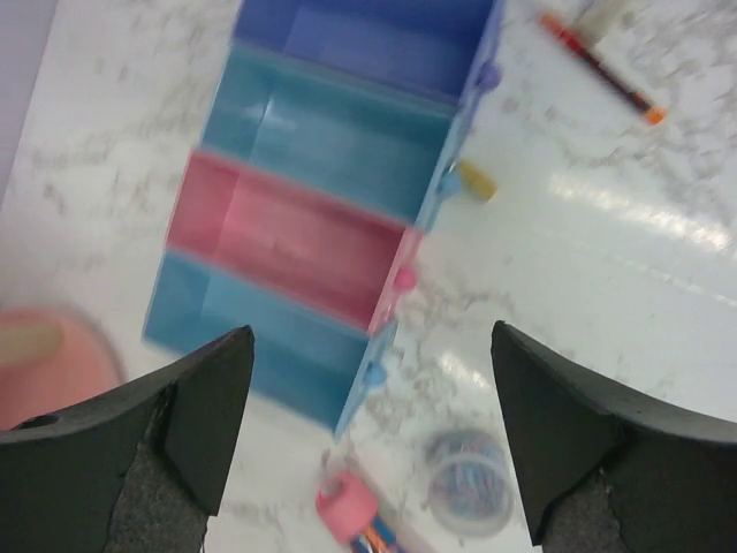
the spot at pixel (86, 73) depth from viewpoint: 413 mm
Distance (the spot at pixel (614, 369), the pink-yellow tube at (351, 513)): 227 mm
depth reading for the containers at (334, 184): 368 mm
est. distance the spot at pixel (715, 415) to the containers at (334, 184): 332 mm
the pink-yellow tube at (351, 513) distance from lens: 346 mm
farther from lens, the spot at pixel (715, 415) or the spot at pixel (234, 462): the spot at pixel (234, 462)
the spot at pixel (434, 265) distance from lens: 356 mm
